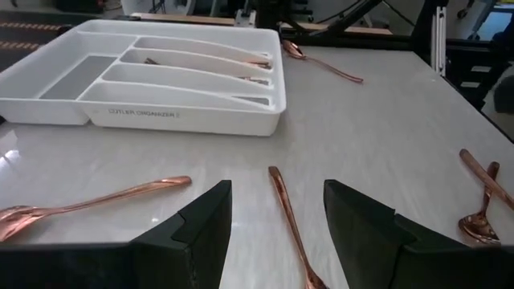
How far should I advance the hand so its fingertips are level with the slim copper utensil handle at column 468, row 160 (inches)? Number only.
8.4
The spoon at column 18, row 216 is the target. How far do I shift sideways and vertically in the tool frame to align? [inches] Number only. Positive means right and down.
[-9.1, +3.4]
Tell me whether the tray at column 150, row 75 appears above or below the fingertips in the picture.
above
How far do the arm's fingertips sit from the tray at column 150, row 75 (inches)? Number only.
14.6
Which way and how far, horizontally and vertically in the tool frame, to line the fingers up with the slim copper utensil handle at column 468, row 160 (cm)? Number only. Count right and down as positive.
[+26.1, +7.5]
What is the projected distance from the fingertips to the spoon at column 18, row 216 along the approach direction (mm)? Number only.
104
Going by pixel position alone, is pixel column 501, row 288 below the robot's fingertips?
yes
